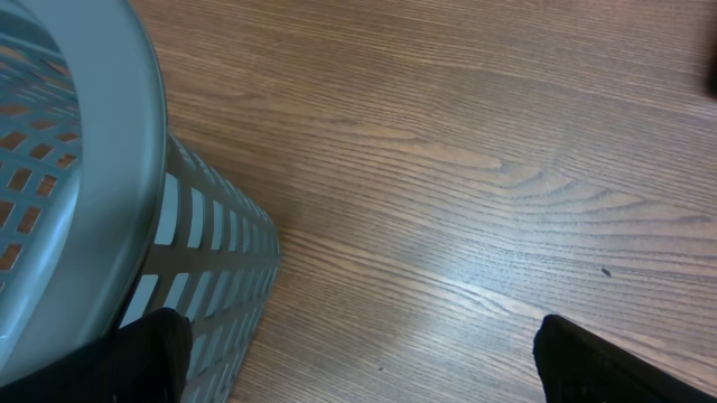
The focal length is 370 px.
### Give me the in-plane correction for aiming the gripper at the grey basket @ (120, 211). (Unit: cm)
5.2 left / 3.6 up

